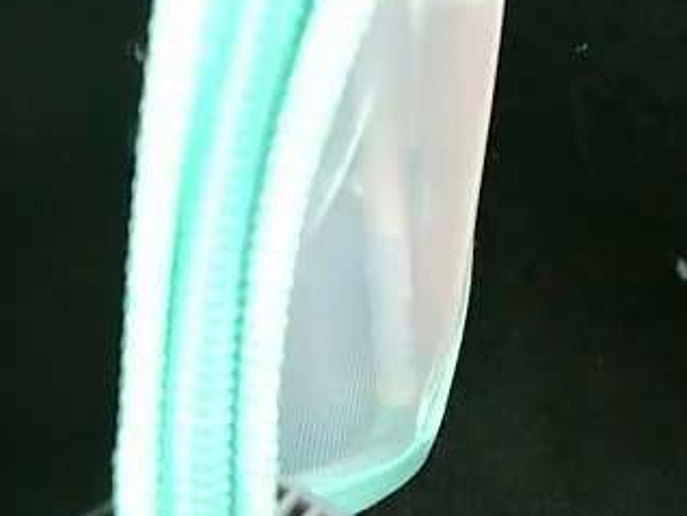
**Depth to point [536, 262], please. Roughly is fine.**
241 mm

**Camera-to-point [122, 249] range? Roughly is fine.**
267 mm

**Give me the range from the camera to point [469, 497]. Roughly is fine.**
240 mm

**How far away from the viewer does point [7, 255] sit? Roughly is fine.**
275 mm

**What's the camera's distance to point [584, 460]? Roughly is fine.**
237 mm

